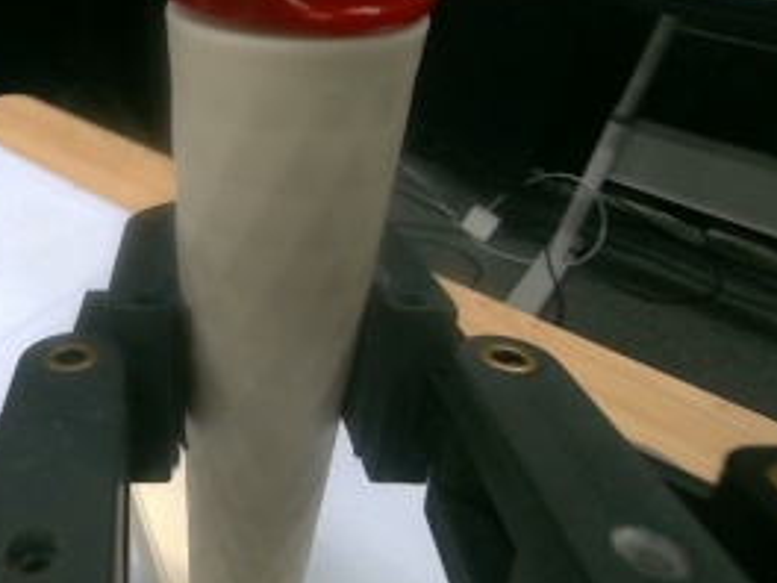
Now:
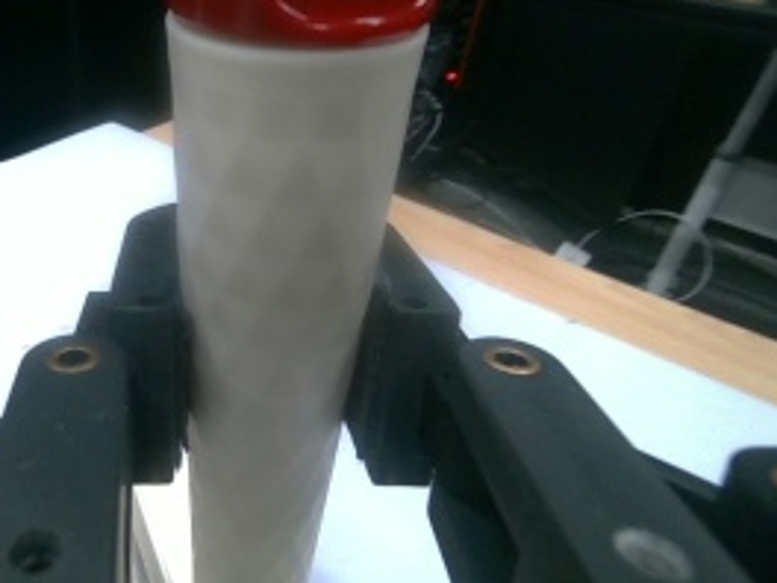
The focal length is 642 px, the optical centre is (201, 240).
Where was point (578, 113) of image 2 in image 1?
[486, 75]
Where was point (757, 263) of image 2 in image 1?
[657, 221]
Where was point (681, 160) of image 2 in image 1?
[581, 122]
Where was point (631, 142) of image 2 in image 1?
[535, 105]
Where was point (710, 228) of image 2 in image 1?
[609, 188]
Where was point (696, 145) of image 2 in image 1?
[594, 107]
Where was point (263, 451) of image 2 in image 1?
moved
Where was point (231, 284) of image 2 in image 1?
moved
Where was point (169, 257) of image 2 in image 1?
on the gripper
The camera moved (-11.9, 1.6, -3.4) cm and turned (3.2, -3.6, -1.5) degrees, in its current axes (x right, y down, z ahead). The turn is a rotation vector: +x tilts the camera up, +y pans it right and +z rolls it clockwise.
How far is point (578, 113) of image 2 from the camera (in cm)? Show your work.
Match in image 1: (486, 75)
Lens distortion: small
With the camera's turn undone = (486, 75) rotated by (-3.2, 3.6, 1.5) degrees = (536, 116)
Shift in x = 536 - 578 = -42 px
Pixels from centre = 536 - 201 = 335 px
Depth = (focal length * move right - pixels from centre * move ahead) / shift = (642 * (-11.9) - 335 * (-3.4)) / (-42) = (-7639.8 - (-1139)) / (-42) = -6500.8 / (-42) = 154.8 cm
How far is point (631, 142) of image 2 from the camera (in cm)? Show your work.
Match in image 1: (535, 105)
Lens distortion: small
With the camera's turn undone = (535, 105) rotated by (-3.2, 3.6, 1.5) degrees = (587, 147)
Shift in x = 587 - 631 = -44 px
Pixels from centre = 587 - 201 = 386 px
Depth = (focal length * move right - pixels from centre * move ahead) / shift = (642 * (-11.9) - 386 * (-3.4)) / (-44) = (-7639.8 - (-1312.4)) / (-44) = -6327.4 / (-44) = 143.8 cm
